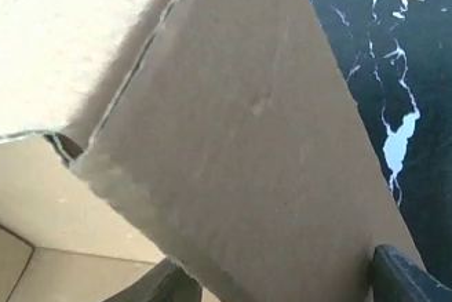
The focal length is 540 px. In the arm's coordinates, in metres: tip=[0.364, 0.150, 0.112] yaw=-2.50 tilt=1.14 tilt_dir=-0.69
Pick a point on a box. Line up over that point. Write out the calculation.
Box: pixel (113, 91)
Where the gripper would land: (393, 272)
Offset right in the image ≈ 0.020 m, ignoring height (the point only appears left of the landing spot because of the viewpoint)
Offset up in the image ≈ 0.015 m
Image right, in the arm's axes = (cos(yaw), sin(yaw)) = (cos(-2.50), sin(-2.50)) = (-0.801, -0.598)
Image up, in the arm's axes = (-sin(yaw), cos(yaw)) = (0.598, -0.801)
Move = offset right × image right + offset up × image up = 0.020 × (-0.801, -0.598) + 0.015 × (0.598, -0.801) = (-0.007, -0.024) m
New position = tip + move = (0.364, 0.150) + (-0.007, -0.024) = (0.357, 0.126) m
Length of the move = √((-0.007)² + (-0.024)²) = 0.025 m
Already lined up (within 0.02 m)? 0.025 ≥ 0.02, so no
